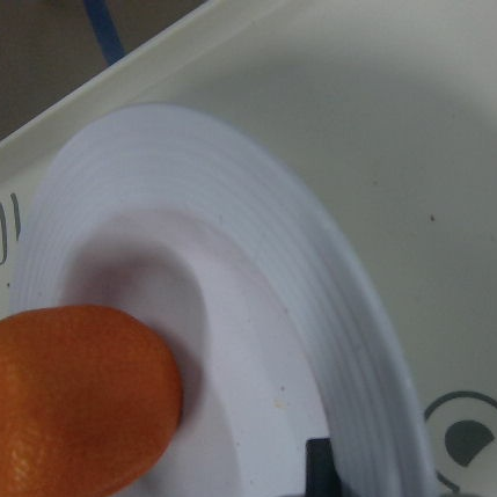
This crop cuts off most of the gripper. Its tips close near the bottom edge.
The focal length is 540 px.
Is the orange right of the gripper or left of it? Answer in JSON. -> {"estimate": "left"}
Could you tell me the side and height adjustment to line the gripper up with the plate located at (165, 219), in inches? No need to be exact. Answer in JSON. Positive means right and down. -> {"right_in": -2, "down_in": -3}
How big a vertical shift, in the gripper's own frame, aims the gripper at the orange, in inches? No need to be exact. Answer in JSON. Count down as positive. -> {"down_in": -1}
